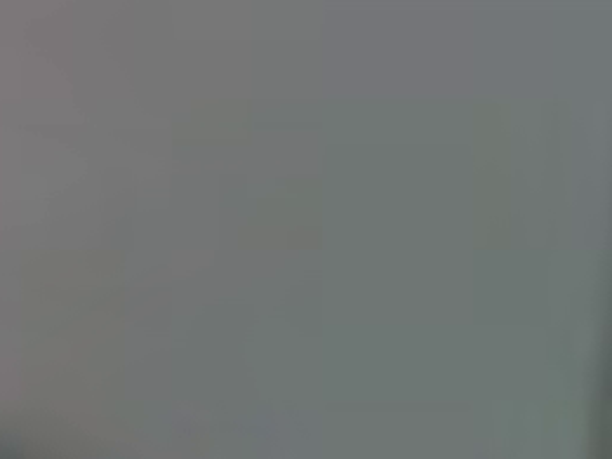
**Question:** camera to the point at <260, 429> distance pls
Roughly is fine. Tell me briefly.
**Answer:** The point at <260, 429> has a depth from the camera of 0.42 metres.

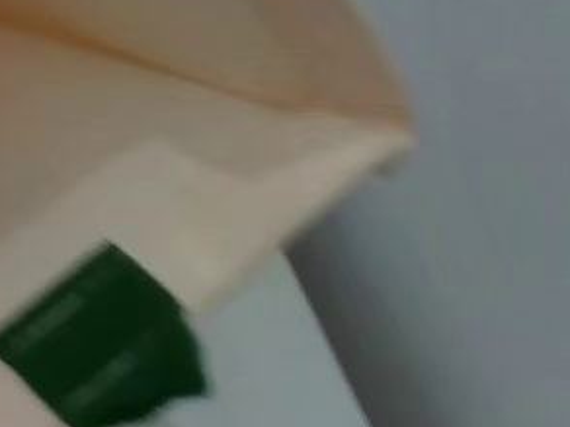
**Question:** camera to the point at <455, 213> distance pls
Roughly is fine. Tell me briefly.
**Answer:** The point at <455, 213> has a depth from the camera of 0.42 metres.

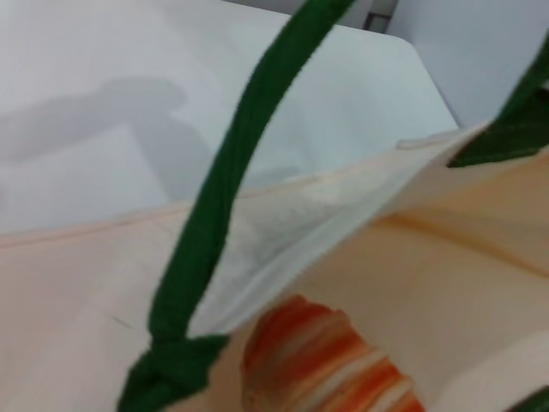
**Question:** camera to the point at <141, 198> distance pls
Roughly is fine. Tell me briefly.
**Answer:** The point at <141, 198> has a depth from the camera of 0.38 metres.

